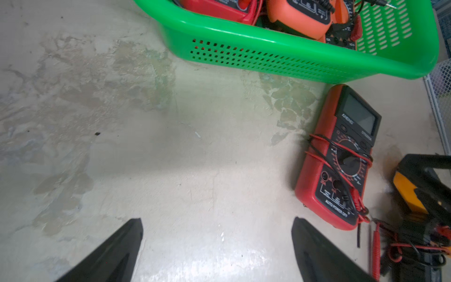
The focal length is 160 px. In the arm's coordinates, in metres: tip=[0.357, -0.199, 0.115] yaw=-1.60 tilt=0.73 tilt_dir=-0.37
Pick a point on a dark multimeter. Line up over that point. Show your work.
Dark multimeter: pixel (350, 120)
Going straight down, the gripper lands at: (195, 201)
Error right in the image ~ 0.218 m
Error up in the image ~ 0.096 m
Image right, in the arm's axes = (cos(yaw), sin(yaw)) = (cos(-1.60), sin(-1.60)) = (-0.029, -1.000)
Image up, in the arm's axes = (-sin(yaw), cos(yaw)) = (1.000, -0.029)
Move = error right * image right + error up * image up = 0.218 * (-0.029, -1.000) + 0.096 * (1.000, -0.029) = (0.090, -0.221) m
Target = tip + move = (0.357, -0.199) + (0.090, -0.221) = (0.447, -0.420) m
Distance to move = sqrt(0.090**2 + (-0.221)**2) = 0.239 m
Lined up to begin with (within 0.02 m)? 0.239 >= 0.02, so no
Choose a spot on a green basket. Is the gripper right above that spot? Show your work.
Green basket: pixel (398, 43)
Going straight down, the gripper lands at: (195, 201)
Error right in the image ~ 0.270 m
Error up in the image ~ 0.193 m
Image right, in the arm's axes = (cos(yaw), sin(yaw)) = (cos(-1.60), sin(-1.60)) = (-0.029, -1.000)
Image up, in the arm's axes = (-sin(yaw), cos(yaw)) = (1.000, -0.029)
Move = error right * image right + error up * image up = 0.270 * (-0.029, -1.000) + 0.193 * (1.000, -0.029) = (0.185, -0.276) m
Target = tip + move = (0.357, -0.199) + (0.185, -0.276) = (0.542, -0.475) m
Distance to move = sqrt(0.185**2 + (-0.276)**2) = 0.332 m
Lined up (within 0.02 m)? 0.332 >= 0.02, so no
